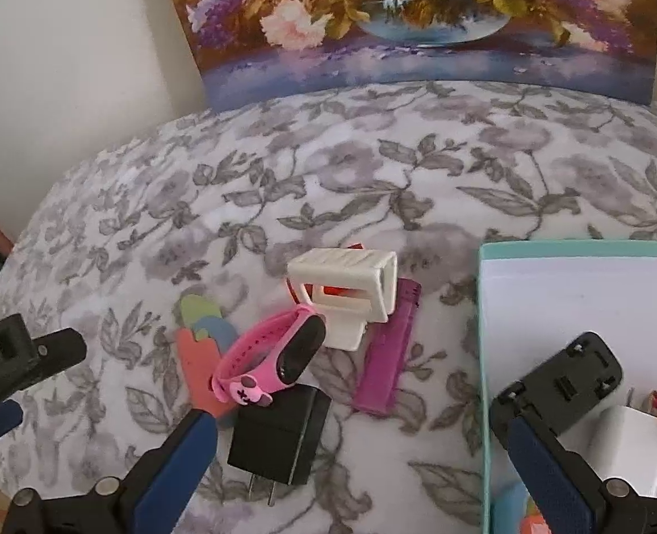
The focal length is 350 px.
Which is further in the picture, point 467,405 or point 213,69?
point 213,69

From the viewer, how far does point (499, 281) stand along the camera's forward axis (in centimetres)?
19.0

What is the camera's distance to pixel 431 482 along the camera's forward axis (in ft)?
0.467

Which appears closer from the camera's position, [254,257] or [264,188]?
[254,257]

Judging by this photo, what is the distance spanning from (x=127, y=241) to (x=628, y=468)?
0.445m

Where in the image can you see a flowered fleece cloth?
[296,182]

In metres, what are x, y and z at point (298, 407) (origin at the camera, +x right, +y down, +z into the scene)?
(-0.015, 0.067, 0.157)

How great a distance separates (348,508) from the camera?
0.477ft

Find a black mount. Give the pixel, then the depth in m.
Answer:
[568, 381], 0.126 m

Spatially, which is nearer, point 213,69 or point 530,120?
point 530,120

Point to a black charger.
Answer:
[281, 434]

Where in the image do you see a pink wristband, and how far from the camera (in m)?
[272, 358], 0.154 m

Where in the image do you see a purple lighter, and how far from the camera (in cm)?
(390, 346), 18.3 cm

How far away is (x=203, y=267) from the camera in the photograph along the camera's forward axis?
0.273 m

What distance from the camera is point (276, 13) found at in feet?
1.112

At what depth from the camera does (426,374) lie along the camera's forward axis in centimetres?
17.7

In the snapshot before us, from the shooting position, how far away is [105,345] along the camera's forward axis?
25.9cm

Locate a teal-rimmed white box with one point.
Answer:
[486,340]

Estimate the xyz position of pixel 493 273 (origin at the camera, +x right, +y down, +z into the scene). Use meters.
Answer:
(0.097, 0.002, 0.190)

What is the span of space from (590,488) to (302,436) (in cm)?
12.8

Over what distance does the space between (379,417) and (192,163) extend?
0.355 metres

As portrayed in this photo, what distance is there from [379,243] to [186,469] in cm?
18.6

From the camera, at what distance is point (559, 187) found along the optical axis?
224mm
